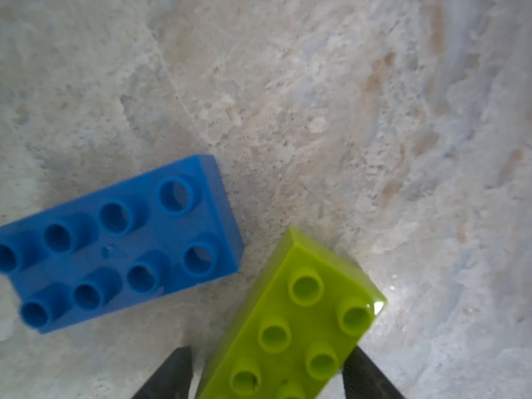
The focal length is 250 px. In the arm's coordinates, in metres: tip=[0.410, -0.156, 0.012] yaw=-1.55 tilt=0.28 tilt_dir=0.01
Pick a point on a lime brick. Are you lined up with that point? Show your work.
Lime brick: pixel (288, 334)
Where the gripper would land: (268, 353)
Offset right in the image ≈ 0.006 m
Offset up in the image ≈ 0.026 m
Image right, in the arm's axes = (cos(yaw), sin(yaw)) = (cos(-1.55), sin(-1.55)) = (0.021, -1.000)
Image up, in the arm's axes = (-sin(yaw), cos(yaw)) = (1.000, 0.021)
Move = offset right · image right + offset up · image up = 0.006 · (0.021, -1.000) + 0.026 · (1.000, 0.021) = (0.026, -0.005) m
New position = tip + move = (0.410, -0.156) + (0.026, -0.005) = (0.436, -0.161) m
Length of the move = √(0.026² + (-0.005)²) = 0.026 m
Lined up (within 0.02 m)? 0.026 ≥ 0.02, so no
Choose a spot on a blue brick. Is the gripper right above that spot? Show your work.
Blue brick: pixel (116, 242)
Where the gripper would land: (268, 353)
Offset right in the image ≈ -0.039 m
Offset up in the image ≈ 0.049 m
Image right, in the arm's axes = (cos(yaw), sin(yaw)) = (cos(-1.55), sin(-1.55)) = (0.021, -1.000)
Image up, in the arm's axes = (-sin(yaw), cos(yaw)) = (1.000, 0.021)
Move = offset right · image right + offset up · image up = -0.039 · (0.021, -1.000) + 0.049 · (1.000, 0.021) = (0.048, 0.040) m
New position = tip + move = (0.410, -0.156) + (0.048, 0.040) = (0.458, -0.116) m
Length of the move = √(0.048² + 0.040²) = 0.062 m
Lined up (within 0.02 m)? 0.062 ≥ 0.02, so no
